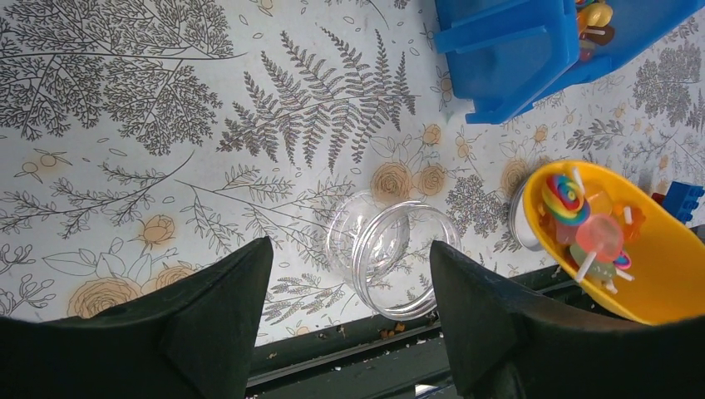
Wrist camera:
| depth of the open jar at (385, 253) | 0.307 metres. |
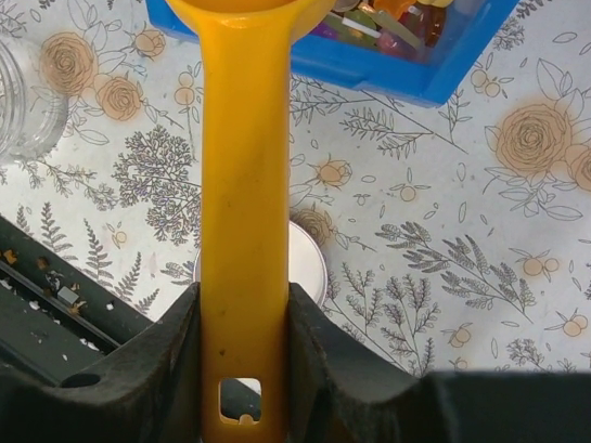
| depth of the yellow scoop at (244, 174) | 0.114 metres. |
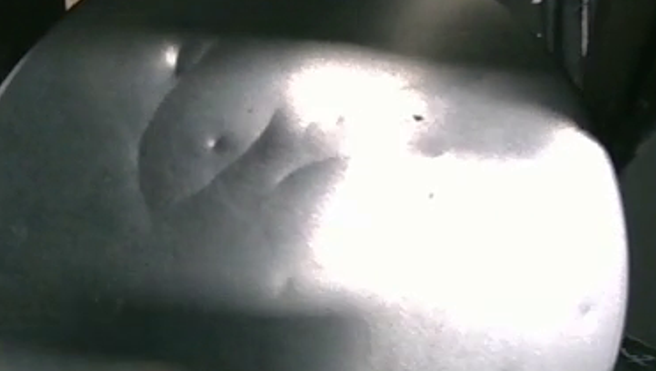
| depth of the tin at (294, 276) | 0.089 metres. |
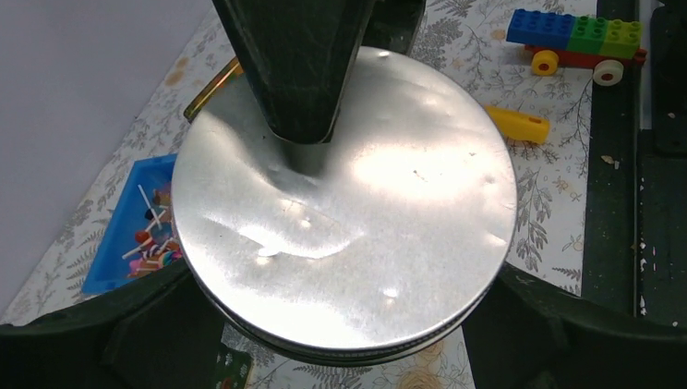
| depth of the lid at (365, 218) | 0.089 metres. |
